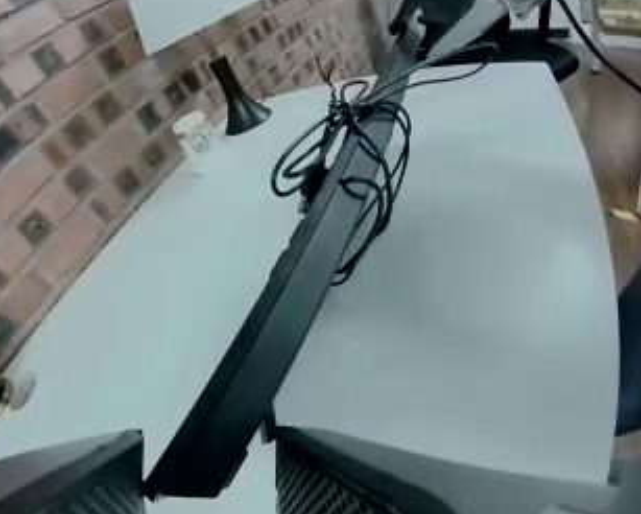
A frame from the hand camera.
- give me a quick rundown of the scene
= A long black object with a bundled cable runs diagonally over a white table, with the gripper's fingers at the bottom edge. A patterned cup and a black flared stand sit near a brick-patterned wall on the left. Part of a dark chair and a wooden floor show on the right.
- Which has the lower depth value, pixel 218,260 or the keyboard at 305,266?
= keyboard at 305,266
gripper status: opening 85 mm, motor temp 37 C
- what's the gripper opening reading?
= The gripper opening reads 85 mm.
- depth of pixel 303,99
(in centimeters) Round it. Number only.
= 58
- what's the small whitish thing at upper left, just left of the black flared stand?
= a patterned white cup
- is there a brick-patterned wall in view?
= Yes, there's a brick-patterned wall on the left side.
